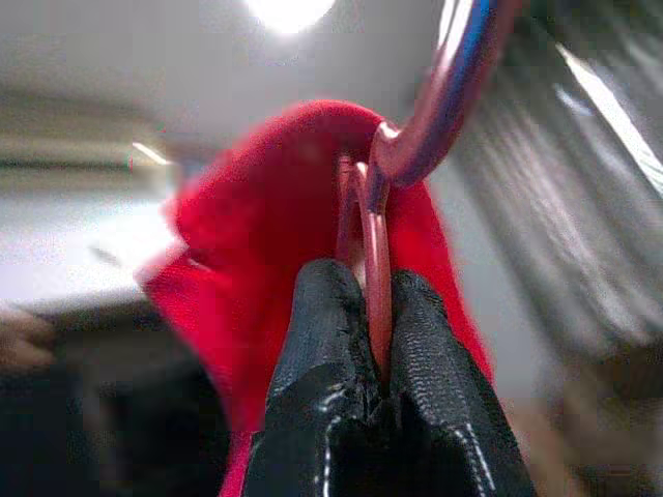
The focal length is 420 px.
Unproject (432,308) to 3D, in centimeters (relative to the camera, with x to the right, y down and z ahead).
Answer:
(1.7, 1.1, 7.2)

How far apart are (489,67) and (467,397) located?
0.044m

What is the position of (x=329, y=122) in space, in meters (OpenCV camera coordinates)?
(0.000, -0.032, 0.112)

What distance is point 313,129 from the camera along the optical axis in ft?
0.364

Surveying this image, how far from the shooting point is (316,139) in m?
0.112

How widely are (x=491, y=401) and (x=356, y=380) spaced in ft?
0.061

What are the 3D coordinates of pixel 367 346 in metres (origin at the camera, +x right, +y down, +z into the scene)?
(0.006, 0.016, 0.066)

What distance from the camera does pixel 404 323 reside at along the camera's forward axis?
2.72 inches

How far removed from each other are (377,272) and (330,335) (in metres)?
0.018

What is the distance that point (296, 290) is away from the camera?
79 mm

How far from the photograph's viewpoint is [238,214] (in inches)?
4.55

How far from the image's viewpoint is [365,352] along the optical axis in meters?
0.064

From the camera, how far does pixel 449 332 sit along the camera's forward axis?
0.217 ft

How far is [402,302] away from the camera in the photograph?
74 mm

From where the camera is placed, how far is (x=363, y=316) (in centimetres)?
7.2
